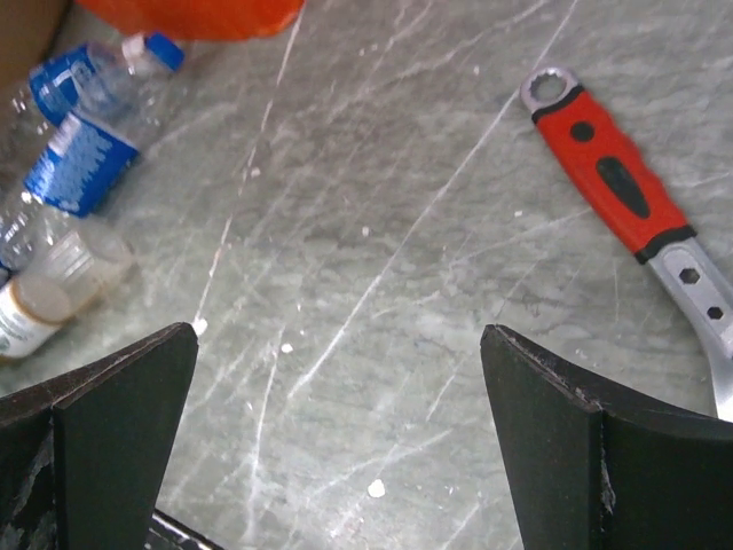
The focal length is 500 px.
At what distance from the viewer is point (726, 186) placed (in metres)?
0.260

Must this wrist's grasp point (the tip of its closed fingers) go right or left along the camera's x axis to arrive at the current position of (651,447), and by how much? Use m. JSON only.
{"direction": "right", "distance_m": 0.046}

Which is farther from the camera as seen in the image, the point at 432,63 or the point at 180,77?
the point at 180,77

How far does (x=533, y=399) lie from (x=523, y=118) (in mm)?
249

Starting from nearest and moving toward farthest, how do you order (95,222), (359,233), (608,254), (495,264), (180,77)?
1. (608,254)
2. (495,264)
3. (359,233)
4. (95,222)
5. (180,77)

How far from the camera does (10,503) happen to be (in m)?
0.070

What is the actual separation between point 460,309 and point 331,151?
15.3cm

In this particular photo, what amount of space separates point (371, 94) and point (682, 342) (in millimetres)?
252

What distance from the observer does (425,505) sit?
277 mm

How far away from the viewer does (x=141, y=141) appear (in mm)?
448

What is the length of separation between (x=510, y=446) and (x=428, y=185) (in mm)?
226

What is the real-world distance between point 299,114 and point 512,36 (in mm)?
162

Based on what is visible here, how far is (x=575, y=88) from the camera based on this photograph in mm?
290

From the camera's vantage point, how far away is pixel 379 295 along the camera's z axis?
319mm

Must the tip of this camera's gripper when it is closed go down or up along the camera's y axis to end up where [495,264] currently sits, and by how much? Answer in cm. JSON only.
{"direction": "up", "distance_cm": 2.4}

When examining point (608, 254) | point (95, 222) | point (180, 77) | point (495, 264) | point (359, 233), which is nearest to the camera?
point (608, 254)

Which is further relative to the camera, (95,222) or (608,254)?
(95,222)

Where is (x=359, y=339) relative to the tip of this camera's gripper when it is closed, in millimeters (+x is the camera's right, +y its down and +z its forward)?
(4, 23, 168)

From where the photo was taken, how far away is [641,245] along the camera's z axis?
256mm

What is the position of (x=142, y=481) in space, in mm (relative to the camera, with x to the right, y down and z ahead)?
(-52, 48, 113)

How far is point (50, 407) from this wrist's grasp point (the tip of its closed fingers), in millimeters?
81

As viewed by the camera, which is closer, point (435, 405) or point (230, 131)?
point (435, 405)

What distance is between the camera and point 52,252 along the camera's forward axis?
37.7 centimetres

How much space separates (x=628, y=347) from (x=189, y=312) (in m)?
0.295

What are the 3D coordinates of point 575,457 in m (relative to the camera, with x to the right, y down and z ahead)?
(0.036, 0.032, 0.086)

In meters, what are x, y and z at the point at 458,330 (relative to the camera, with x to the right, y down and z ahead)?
(0.054, 0.033, 0.294)

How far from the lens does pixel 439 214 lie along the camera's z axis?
0.318 meters
